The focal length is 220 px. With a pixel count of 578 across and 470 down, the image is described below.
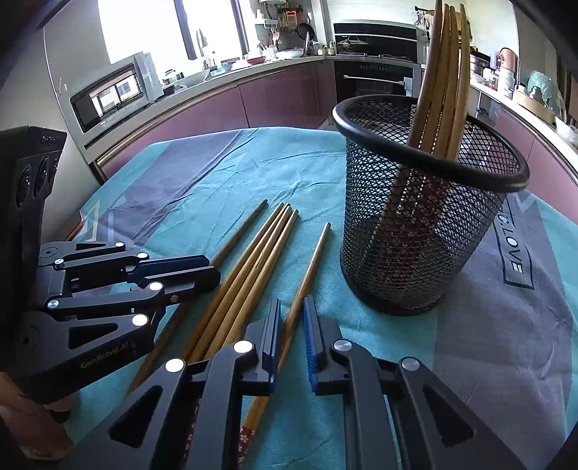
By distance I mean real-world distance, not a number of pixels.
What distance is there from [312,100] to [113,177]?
180.4 cm

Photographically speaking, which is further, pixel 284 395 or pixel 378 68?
pixel 378 68

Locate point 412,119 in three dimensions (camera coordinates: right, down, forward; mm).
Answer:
(69, -74, 96)

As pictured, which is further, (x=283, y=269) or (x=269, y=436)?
(x=283, y=269)

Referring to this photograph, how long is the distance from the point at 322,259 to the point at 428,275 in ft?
0.246

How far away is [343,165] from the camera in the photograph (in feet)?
0.714

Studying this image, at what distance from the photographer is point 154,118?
52.6 centimetres

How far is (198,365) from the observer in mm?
72

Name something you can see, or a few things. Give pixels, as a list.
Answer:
- cloth [505, 325]
- mesh cup [426, 216]
- microwave [115, 90]

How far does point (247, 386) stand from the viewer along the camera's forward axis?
6.5 cm

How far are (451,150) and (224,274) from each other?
161 millimetres

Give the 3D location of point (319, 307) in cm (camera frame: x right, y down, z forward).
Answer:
(1.7, 3.4, 12.8)

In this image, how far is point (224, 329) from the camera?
4.79 inches

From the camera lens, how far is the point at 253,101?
3.045 ft

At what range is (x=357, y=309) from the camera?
124 millimetres

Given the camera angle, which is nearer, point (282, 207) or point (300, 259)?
point (300, 259)

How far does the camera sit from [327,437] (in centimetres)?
8.0

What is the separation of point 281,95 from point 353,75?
3.205 ft
